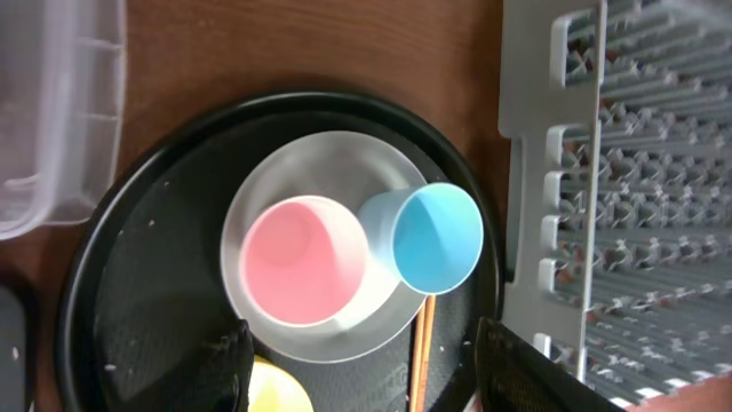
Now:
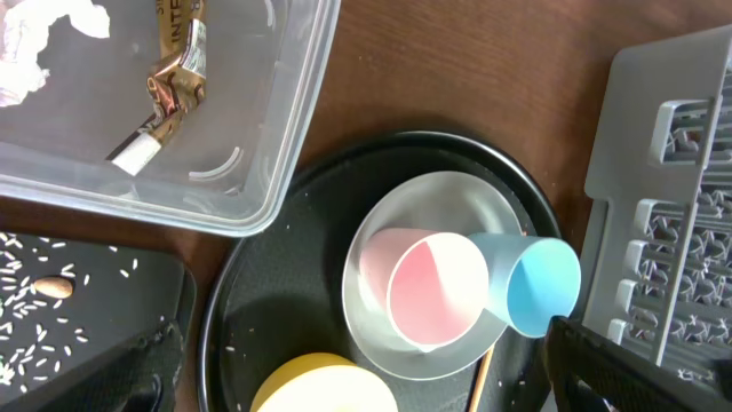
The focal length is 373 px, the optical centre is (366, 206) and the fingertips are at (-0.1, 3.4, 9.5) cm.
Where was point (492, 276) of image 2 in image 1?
[379, 236]
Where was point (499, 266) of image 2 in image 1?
[386, 224]
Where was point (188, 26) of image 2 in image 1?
out of view
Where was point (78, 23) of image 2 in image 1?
out of view
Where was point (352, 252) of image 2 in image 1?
[230, 238]
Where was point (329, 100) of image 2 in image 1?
[174, 75]
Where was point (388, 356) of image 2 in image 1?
[302, 344]
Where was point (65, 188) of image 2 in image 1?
out of view
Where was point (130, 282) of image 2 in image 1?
out of view
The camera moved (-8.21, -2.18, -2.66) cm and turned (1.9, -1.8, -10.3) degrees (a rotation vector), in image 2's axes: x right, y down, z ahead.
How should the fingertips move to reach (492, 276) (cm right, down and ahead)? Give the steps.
Match in image 1: (379, 236)
Lens distortion: small
Corrected for the turn = (379, 236) rotated by (-1.9, 1.8, 10.3) degrees = (384, 251)
Parallax in x = 384 - 492 = -108 px
Pixels from centre = 384 - 366 = 18 px
Depth = (focal length * move right - pixels from centre * move ahead) / parallax = (373 * (-8.21) - 18 * (-2.66)) / (-108) = (-3062.33 - (-47.88)) / (-108) = -3014.45 / (-108) = 27.9 cm
Right of the camera = (x - centre x) * depth / focal length = (492 - 366) * 27.9 / 373 = 9.4 cm
Down from the camera = (y - centre y) * depth / focal length = (276 - 206) * 27.9 / 373 = 5.2 cm
Offset = (right, down, depth) - fingertips = (9.4, 5.2, 27.9) - (-0.1, 3.4, 9.5) = (9.5, 1.8, 18.4) cm
Is that point where the fingertips would close? no
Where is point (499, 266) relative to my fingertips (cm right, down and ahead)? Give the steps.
Match in image 1: (386, 224)
Lens distortion: small
Corrected for the turn = (386, 224) rotated by (-1.9, 1.8, 10.3) degrees = (393, 241)
Parallax in x = 393 - 499 = -106 px
Pixels from centre = 393 - 366 = 27 px
Depth = (focal length * move right - pixels from centre * move ahead) / parallax = (373 * (-8.21) - 27 * (-2.66)) / (-106) = (-3062.33 - (-71.82)) / (-106) = -2990.51 / (-106) = 28.2 cm
Right of the camera = (x - centre x) * depth / focal length = (499 - 366) * 28.2 / 373 = 10.1 cm
Down from the camera = (y - centre y) * depth / focal length = (266 - 206) * 28.2 / 373 = 4.5 cm
Offset = (right, down, depth) - fingertips = (10.1, 4.5, 28.2) - (-0.1, 3.4, 9.5) = (10.2, 1.1, 18.7) cm
Is that point where the fingertips would close? no
